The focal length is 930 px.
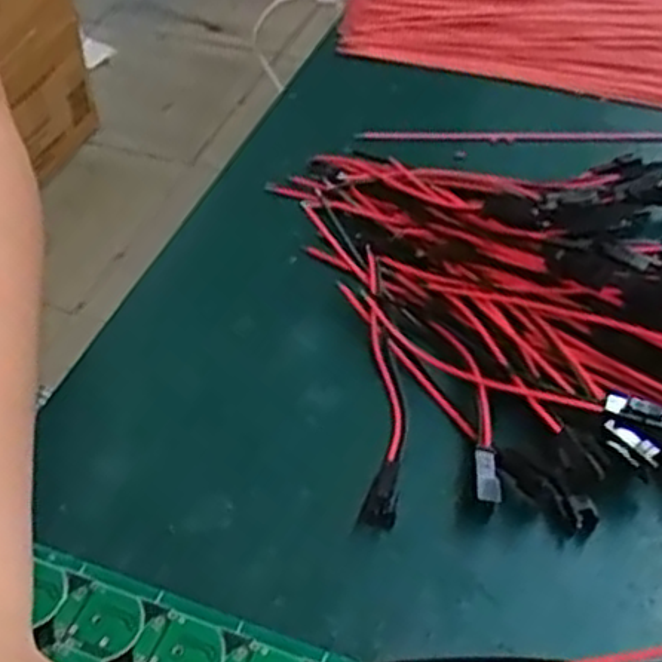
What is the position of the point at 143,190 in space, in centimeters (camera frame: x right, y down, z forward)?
(-29.6, -21.6, 148.2)

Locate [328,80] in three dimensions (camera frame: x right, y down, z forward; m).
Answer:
(-0.002, -0.106, 0.419)

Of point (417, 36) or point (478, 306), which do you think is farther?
point (417, 36)

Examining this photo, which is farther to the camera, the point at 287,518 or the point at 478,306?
the point at 478,306

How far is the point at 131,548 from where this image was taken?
242 millimetres

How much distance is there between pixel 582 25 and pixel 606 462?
0.245 metres

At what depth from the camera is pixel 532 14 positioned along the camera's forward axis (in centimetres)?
44.5

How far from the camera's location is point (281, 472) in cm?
26.4

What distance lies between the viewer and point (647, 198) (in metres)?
0.346

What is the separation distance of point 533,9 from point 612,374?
9.04 inches

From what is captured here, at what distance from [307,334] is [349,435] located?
0.154 ft

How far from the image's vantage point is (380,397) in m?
0.287

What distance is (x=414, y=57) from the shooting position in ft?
1.431

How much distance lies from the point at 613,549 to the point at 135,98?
1.651 m

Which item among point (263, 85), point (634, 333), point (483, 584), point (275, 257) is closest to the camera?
point (483, 584)

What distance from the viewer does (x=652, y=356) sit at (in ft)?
0.890

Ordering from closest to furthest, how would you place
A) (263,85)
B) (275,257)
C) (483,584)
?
(483,584) → (275,257) → (263,85)

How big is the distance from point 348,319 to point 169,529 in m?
0.096

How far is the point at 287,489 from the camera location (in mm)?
261

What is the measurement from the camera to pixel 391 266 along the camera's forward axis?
1.047ft

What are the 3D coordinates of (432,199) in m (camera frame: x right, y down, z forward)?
(0.034, -0.044, 0.333)

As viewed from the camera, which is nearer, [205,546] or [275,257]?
[205,546]
